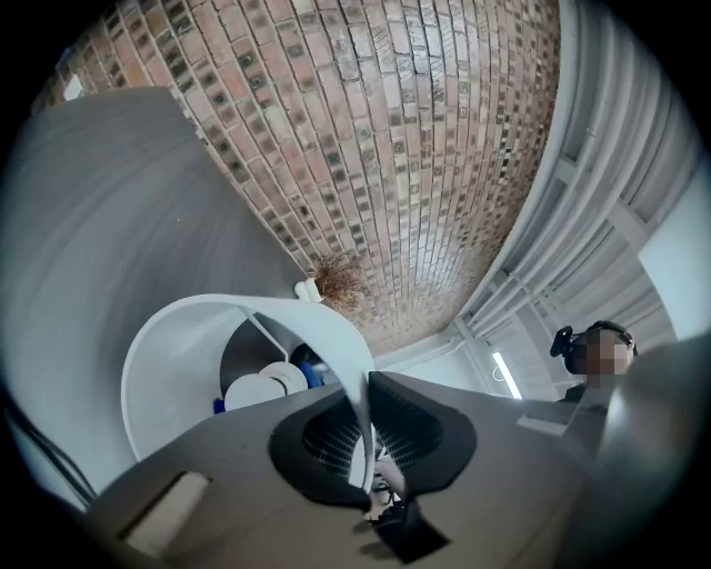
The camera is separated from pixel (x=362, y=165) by 1.8 ft.
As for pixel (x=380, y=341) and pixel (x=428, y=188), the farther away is pixel (x=380, y=341).
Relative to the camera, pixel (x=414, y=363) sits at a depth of 10.3 ft.
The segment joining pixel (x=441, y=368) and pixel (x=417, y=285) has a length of 8.6 ft.
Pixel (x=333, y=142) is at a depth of 1.5 ft.
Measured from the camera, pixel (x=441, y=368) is 10.0 ft away.
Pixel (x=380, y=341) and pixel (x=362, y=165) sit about 8.0 ft from each other.
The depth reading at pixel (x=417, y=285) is 4.6 ft.
